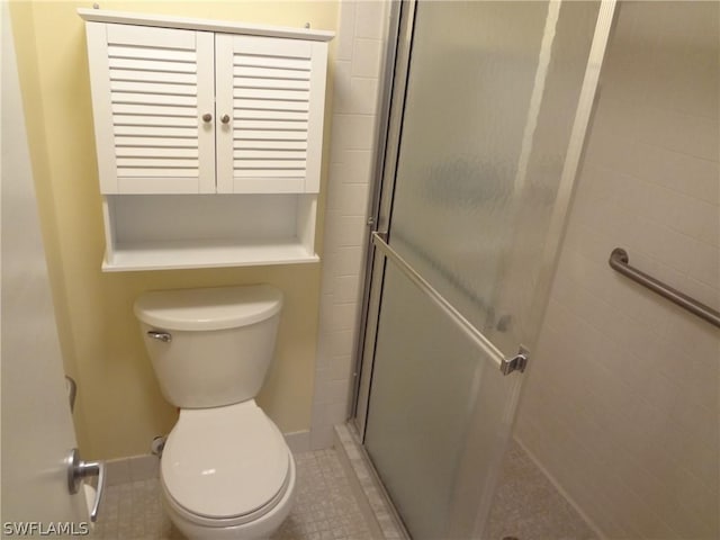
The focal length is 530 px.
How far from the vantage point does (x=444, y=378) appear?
1.32 m

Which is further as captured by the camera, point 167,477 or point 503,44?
point 167,477

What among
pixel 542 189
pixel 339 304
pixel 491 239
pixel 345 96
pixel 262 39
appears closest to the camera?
pixel 542 189

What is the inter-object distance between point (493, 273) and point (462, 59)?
500 mm

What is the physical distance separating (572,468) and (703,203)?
1.00m

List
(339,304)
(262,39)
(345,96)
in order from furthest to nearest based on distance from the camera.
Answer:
1. (339,304)
2. (345,96)
3. (262,39)

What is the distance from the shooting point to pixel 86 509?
3.03 feet

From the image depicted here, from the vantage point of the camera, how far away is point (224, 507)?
1286 mm

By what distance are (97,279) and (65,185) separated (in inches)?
11.3

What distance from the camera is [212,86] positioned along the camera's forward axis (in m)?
1.27

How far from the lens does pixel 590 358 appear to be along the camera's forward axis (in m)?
1.75

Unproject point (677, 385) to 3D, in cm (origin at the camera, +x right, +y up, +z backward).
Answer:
(88, -32, -145)

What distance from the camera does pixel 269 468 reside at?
1404mm

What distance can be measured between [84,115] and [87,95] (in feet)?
0.17

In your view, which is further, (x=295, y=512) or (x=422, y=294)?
(x=295, y=512)

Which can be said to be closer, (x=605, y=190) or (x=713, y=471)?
(x=713, y=471)

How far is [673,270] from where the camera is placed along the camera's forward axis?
1.44 metres

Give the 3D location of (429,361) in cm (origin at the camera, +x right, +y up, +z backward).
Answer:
(18, -24, -140)

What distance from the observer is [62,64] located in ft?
4.23

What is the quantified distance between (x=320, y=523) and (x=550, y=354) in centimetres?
100

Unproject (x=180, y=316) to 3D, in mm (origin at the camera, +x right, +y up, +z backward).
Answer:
(-510, -133, -1494)

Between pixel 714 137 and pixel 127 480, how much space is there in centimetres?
207

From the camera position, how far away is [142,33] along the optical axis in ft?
3.89
